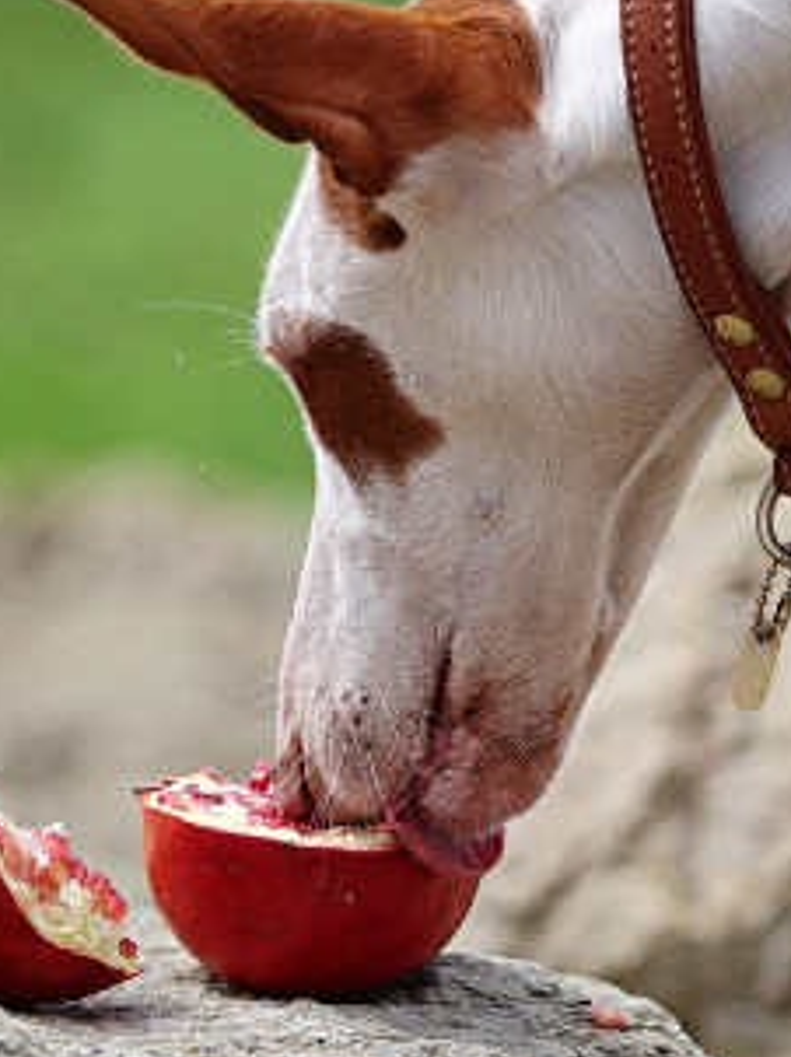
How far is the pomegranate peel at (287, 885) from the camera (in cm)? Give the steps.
Endpoints: (136, 793), (462, 927)
True span: about 36.8 cm
Apparent span = sqrt((462 - 136)^2 + (927 - 793)^2) = 352 px
Focal length: about 3000 px
Depth = focal length * true span / apparent span = 3000 * 36.8 / 352 = 313.6 cm
